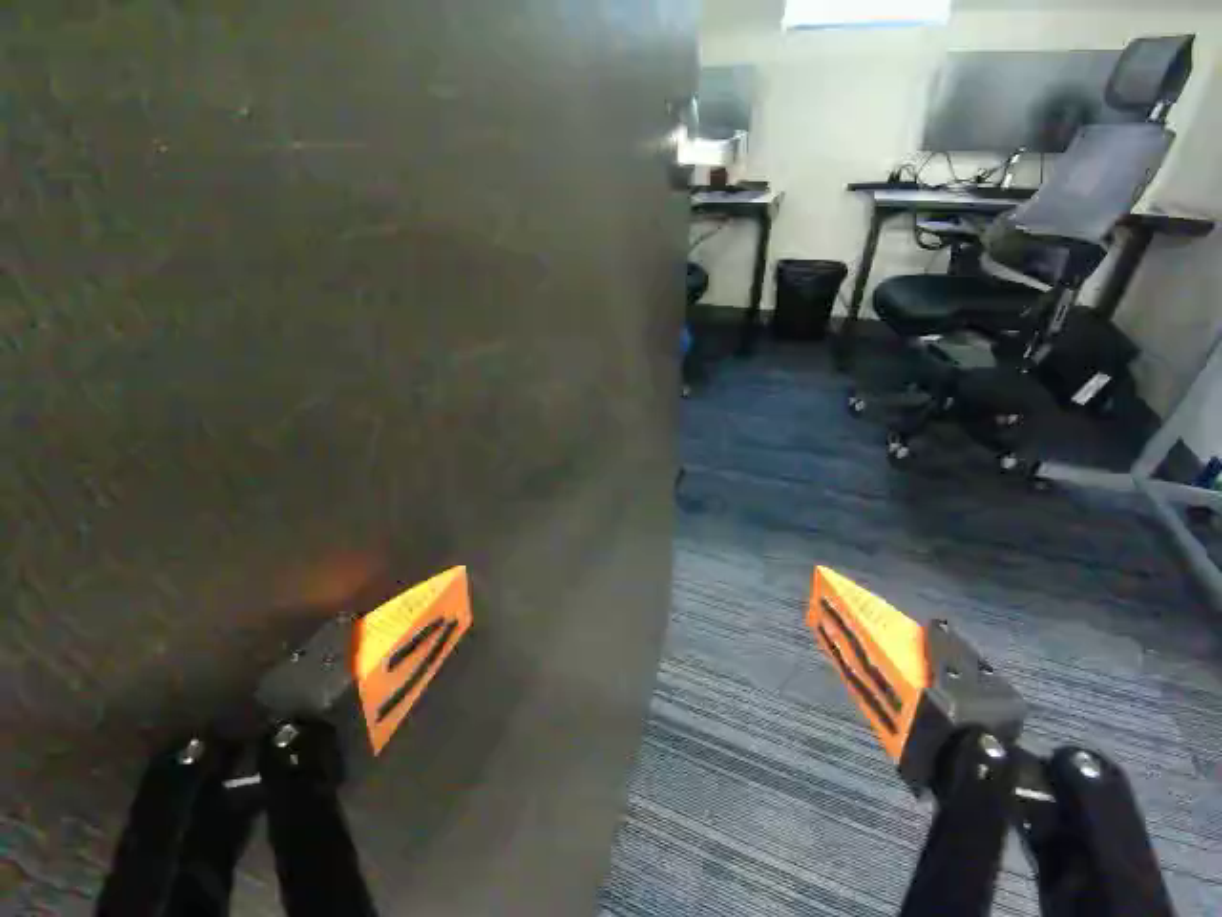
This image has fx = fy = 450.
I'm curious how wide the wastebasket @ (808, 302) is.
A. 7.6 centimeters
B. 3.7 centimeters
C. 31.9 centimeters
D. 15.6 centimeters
C
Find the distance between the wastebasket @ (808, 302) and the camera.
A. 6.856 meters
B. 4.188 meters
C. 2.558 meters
C
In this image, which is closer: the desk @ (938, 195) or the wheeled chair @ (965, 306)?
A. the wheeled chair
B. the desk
A
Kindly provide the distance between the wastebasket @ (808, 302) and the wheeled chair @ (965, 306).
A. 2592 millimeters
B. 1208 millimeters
B
